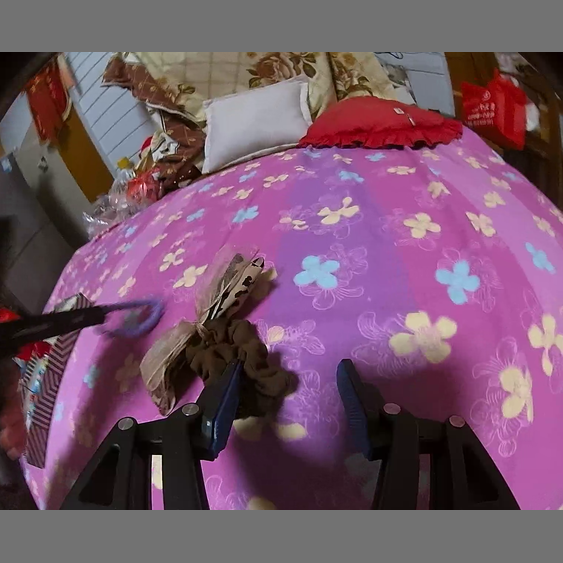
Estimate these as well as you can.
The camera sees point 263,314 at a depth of 17 centimeters.
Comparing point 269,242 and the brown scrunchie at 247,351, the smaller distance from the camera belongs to the brown scrunchie at 247,351.
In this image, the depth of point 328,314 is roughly 15 centimeters.
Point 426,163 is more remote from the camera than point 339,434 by 17 centimeters.
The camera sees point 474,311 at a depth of 11 centimeters.
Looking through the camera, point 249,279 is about 17 centimeters away.
